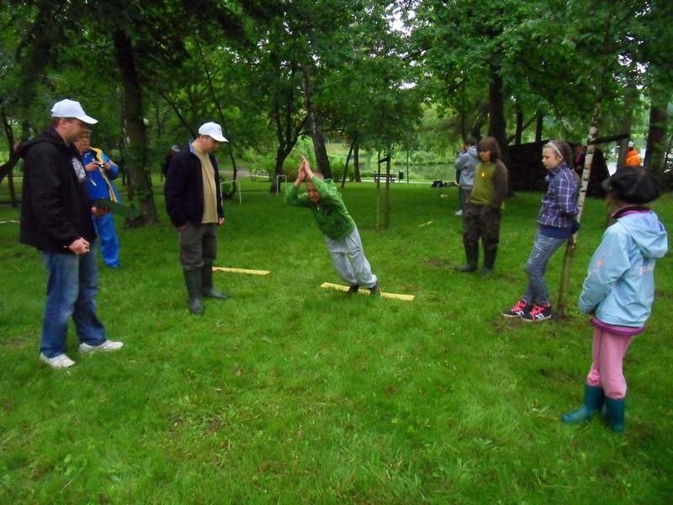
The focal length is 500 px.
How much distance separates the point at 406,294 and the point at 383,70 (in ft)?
20.9

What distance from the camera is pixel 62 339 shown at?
4.27 m

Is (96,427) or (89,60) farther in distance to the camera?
(89,60)

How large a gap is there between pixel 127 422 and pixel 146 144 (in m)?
8.78

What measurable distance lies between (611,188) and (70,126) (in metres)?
3.88

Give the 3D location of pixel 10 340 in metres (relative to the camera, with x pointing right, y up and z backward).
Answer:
(-3.24, -0.87, -4.99)

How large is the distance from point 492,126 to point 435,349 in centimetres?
1181

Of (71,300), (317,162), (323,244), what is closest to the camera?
(71,300)

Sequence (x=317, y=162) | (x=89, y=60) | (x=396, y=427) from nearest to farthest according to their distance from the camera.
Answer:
(x=396, y=427), (x=89, y=60), (x=317, y=162)

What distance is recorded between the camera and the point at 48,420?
3.49 m

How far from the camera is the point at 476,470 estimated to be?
298cm

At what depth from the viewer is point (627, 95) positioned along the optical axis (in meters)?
5.38

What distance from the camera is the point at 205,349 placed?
4.63 m

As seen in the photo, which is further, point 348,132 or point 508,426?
point 348,132

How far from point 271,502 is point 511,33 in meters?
10.3

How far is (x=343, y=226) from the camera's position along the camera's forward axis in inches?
221

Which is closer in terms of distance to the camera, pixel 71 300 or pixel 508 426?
pixel 508 426

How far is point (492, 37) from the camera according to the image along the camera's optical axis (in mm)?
11859

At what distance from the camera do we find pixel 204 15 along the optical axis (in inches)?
378

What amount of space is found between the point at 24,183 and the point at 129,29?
5.37m

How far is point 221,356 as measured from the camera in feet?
14.7

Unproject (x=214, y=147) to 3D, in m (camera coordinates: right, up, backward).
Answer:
(-1.33, 1.13, -5.44)

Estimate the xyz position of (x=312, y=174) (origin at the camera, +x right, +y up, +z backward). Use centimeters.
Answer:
(-26, 84, -542)
